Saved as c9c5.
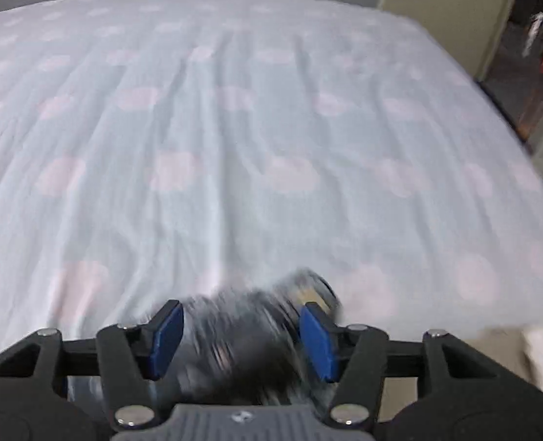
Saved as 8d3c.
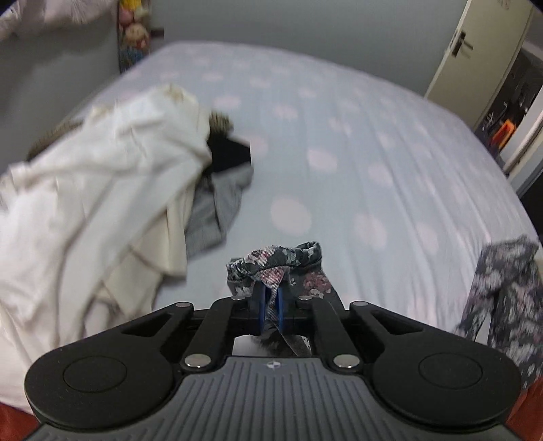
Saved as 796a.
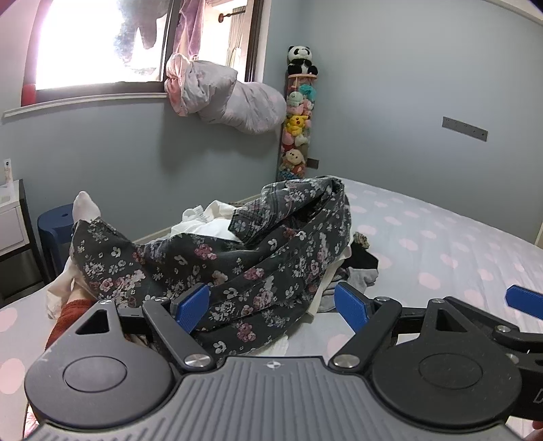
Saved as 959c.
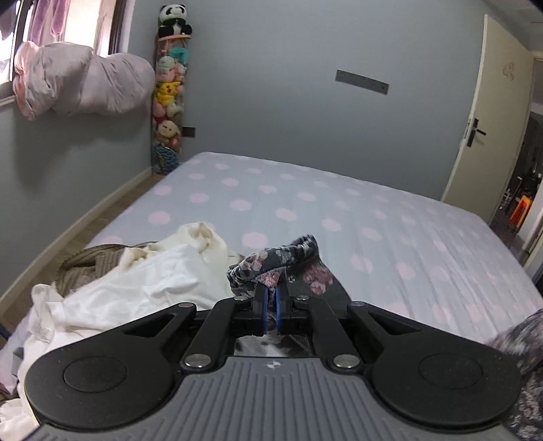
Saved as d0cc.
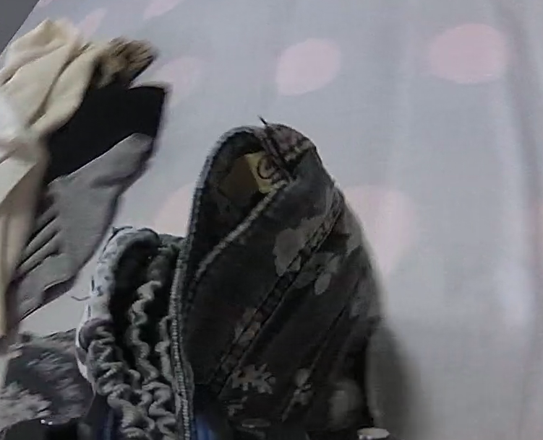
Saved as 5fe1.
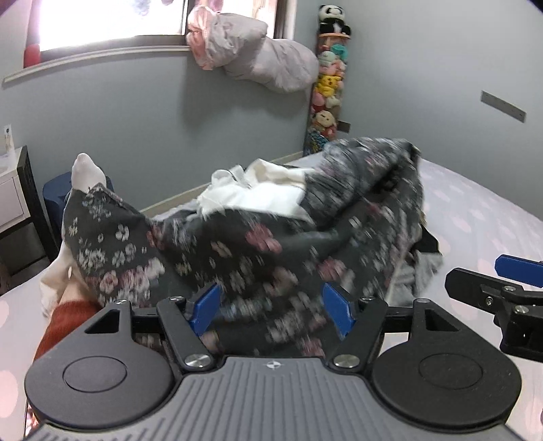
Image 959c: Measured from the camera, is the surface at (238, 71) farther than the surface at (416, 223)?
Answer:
Yes
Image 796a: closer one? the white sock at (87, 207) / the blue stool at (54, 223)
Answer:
The white sock, by the look of it.
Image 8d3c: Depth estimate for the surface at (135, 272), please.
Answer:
Somewhere near 24.5 centimeters.
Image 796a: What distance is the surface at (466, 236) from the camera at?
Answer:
83.2 centimeters or so.
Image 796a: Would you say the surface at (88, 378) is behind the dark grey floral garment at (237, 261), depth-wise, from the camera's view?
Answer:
No
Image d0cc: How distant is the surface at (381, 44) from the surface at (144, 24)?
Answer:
The distance is about 35.2 centimeters.
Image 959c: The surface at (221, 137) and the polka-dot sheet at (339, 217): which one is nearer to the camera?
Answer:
Pretty sure it's the polka-dot sheet at (339, 217).
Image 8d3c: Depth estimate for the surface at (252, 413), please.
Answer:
It's 4.4 centimeters away.
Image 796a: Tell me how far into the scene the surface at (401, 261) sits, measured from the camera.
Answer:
The camera is 62.5 centimeters from the surface at (401, 261).
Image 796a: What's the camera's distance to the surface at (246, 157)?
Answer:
Estimated at 183.3 centimeters.
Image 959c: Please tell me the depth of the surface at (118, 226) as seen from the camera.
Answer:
Roughly 62.1 centimeters from the viewpoint.
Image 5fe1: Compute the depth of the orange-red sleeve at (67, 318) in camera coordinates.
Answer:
About 18.7 centimeters.
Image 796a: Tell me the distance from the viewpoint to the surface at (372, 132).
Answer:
Its depth is about 180.0 centimeters.
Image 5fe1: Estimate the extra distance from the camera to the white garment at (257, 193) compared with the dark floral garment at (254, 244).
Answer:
About 11.7 centimeters.
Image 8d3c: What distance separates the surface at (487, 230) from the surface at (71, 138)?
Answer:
Roughly 91.5 centimeters.
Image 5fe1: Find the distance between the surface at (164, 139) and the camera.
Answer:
The camera is 110.8 centimeters from the surface at (164, 139).
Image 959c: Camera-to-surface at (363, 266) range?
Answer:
Depth: 64.3 centimeters.
